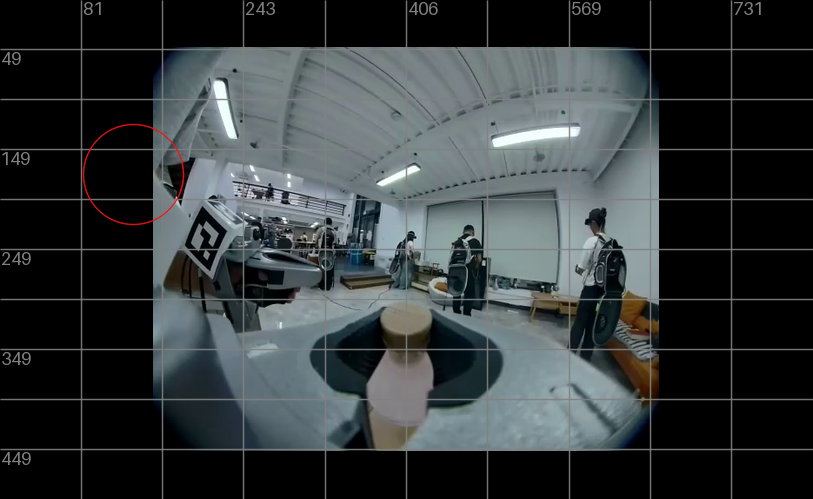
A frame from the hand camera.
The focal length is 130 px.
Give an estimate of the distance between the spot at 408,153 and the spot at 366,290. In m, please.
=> 3.31
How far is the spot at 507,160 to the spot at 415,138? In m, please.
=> 1.88
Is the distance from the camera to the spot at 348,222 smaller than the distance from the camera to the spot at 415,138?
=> nope
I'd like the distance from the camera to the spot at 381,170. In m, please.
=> 2.83
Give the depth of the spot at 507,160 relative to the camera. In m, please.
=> 1.90
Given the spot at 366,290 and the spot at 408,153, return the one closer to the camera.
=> spot at 408,153
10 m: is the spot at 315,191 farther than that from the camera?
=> nope
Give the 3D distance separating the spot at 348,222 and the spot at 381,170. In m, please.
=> 4.79
